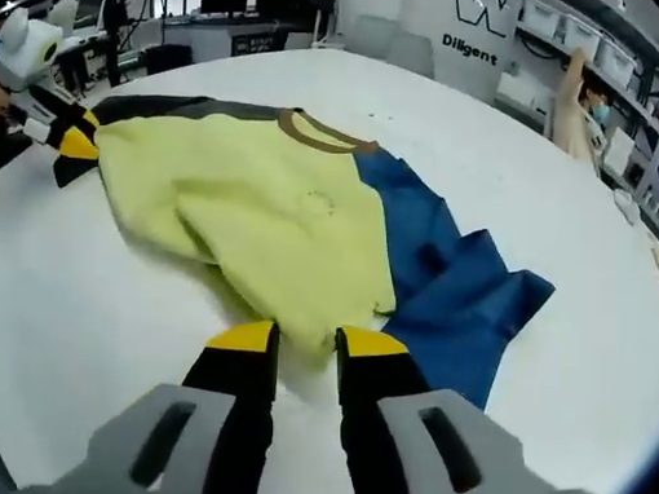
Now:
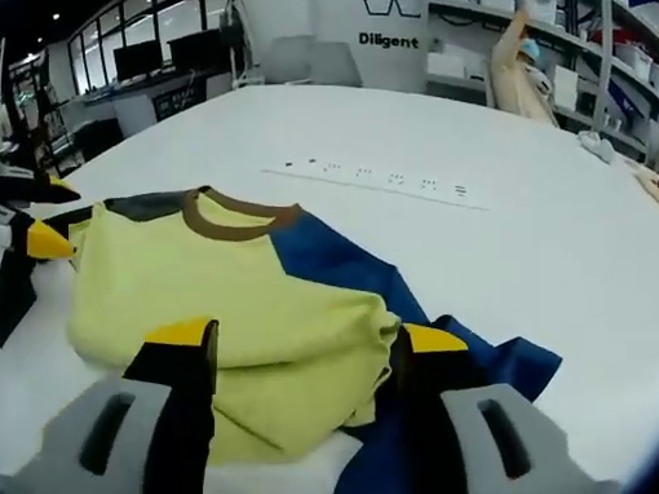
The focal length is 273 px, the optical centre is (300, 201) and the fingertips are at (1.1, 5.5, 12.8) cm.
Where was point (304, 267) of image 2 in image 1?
[376, 181]
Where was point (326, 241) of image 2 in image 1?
[395, 170]
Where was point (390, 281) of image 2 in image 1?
[437, 208]
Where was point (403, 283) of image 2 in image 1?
[448, 212]
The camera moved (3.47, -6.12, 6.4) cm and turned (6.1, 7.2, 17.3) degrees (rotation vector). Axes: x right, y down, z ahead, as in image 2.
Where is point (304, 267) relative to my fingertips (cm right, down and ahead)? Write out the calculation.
In image 1: (376, 181)
Lens distortion: small
With the camera's turn undone = (376, 181) rotated by (-6.1, -7.2, -17.3) degrees = (336, 194)
Parallax in y = 194 - 267 = -73 px
Pixels from centre = 194 - 201 = -7 px
Depth = (focal length · move down - pixels from centre · move ahead) / parallax = (273 · (-6.12) - (-7) · 6.4) / (-73) = (-1670.76 - (-44.8)) / (-73) = -1625.96 / (-73) = 22.3 cm
Right of the camera = (x - centre x) · depth / focal length = (304 - 300) · 22.3 / 273 = 0.3 cm
Down from the camera = (y - centre y) · depth / focal length = (267 - 201) · 22.3 / 273 = 5.4 cm
Offset = (right, down, depth) - fingertips = (0.3, 5.4, 22.3) - (1.1, 5.5, 12.8) = (-0.8, -0.1, 9.5) cm
Would closing now pinch that exact spot? no
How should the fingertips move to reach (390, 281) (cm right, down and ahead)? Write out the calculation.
In image 1: (437, 208)
Lens distortion: too large to triangulate
Estimated depth ≈ 19.2 cm
Right of the camera ≈ 6.8 cm
Down from the camera ≈ 6.0 cm
Offset = (right, down, depth) - fingertips = (6.8, 6.0, 19.2) - (1.1, 5.5, 12.8) = (5.7, 0.5, 6.4) cm
Would closing now pinch that exact spot? no
